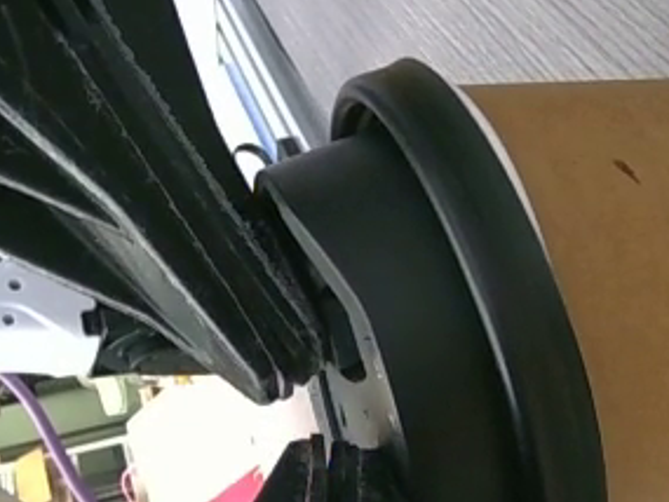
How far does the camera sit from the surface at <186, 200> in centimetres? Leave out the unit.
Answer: 14.5
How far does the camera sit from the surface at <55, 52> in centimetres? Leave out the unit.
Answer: 13.7
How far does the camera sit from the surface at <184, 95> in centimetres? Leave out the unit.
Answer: 14.5
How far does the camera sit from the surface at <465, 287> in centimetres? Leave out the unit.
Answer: 11.2
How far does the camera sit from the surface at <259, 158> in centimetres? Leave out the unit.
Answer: 68.9
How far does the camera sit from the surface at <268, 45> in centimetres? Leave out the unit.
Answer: 62.5
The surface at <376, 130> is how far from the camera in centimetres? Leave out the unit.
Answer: 13.5
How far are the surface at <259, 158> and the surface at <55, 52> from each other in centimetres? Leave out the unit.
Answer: 55.3
